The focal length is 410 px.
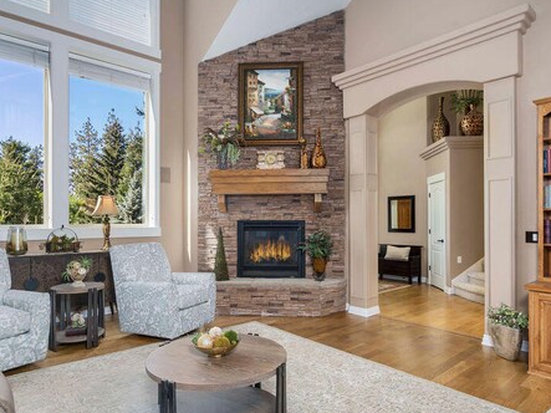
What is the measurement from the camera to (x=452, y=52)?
14.4 ft

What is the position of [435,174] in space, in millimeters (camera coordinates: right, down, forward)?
(3085, -602, 7891)

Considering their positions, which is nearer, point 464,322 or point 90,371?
point 90,371

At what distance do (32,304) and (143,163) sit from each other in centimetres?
285

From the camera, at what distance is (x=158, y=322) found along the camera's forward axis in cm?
411

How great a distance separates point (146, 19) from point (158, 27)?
193 mm

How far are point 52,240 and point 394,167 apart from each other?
23.0 ft

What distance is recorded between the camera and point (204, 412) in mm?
2414

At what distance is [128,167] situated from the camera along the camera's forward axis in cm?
568

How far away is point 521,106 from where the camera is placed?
393 cm

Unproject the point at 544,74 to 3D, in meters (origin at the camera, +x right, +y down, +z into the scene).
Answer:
(2.47, -1.21, 3.80)

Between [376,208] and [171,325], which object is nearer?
[171,325]

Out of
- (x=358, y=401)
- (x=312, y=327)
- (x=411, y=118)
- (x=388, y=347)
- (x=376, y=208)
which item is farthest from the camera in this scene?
(x=411, y=118)

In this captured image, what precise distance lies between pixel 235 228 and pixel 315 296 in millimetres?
1523

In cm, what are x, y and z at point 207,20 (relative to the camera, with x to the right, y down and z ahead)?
(-95, -257, 578)

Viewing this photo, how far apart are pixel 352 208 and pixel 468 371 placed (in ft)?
8.66

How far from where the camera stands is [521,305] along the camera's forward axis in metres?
3.87

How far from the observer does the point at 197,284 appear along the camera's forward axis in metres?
4.57

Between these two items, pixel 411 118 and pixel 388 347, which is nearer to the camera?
pixel 388 347

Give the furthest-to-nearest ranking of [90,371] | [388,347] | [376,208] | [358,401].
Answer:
[376,208] → [388,347] → [90,371] → [358,401]

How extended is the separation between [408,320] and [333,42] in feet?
12.7

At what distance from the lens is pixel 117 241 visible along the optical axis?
544cm

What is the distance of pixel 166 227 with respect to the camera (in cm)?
594
